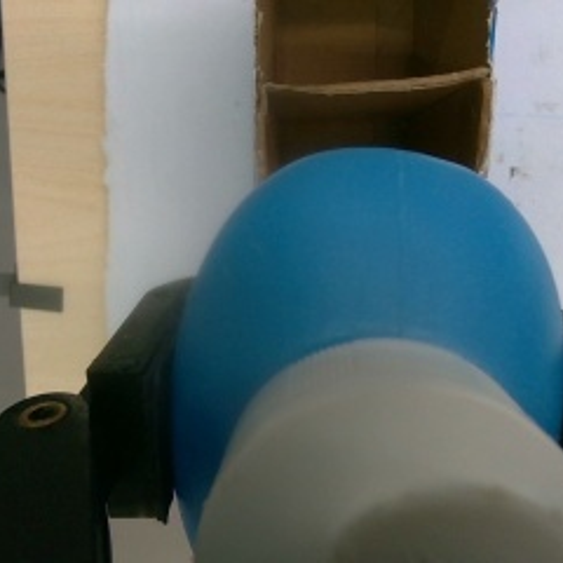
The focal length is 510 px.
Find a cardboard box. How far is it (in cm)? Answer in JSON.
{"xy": [374, 64], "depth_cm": 35.7}
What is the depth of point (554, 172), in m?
0.375
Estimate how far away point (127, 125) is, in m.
0.385
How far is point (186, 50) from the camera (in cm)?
37.3
